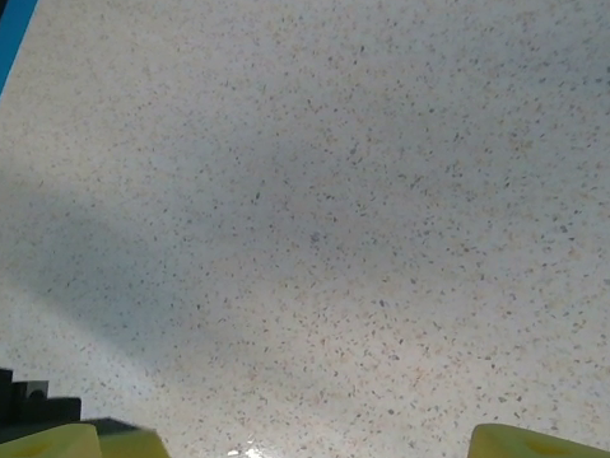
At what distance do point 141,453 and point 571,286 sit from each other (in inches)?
11.22

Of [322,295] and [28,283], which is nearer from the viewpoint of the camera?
[322,295]

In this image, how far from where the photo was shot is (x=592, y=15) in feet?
1.126

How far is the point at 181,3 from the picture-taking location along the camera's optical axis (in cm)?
49.6

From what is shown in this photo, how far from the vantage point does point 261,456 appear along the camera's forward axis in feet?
1.188

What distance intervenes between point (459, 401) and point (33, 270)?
0.429 m

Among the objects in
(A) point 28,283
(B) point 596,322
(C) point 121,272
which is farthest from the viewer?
(A) point 28,283

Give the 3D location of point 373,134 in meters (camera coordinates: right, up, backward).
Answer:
(0.051, 0.071, -0.385)

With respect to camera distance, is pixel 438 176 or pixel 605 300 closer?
pixel 605 300

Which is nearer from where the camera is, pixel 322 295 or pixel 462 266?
pixel 462 266

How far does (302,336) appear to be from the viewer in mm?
371

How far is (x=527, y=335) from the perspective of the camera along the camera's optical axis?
31.5 centimetres

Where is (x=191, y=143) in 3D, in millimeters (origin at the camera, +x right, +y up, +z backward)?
(-103, 78, -453)

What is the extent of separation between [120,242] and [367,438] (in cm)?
28.4

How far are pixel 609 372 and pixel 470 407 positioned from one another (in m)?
0.081

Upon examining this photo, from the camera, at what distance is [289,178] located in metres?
0.405

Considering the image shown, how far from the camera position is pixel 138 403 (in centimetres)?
41.5

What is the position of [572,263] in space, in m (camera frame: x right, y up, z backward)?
(0.164, -0.022, -0.314)

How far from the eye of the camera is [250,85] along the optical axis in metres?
0.441

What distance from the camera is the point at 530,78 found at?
1.147 feet

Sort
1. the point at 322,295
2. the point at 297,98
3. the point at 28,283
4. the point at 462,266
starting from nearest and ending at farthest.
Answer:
the point at 462,266 → the point at 322,295 → the point at 297,98 → the point at 28,283

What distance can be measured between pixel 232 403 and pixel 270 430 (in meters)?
0.038

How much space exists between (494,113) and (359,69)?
0.360 feet
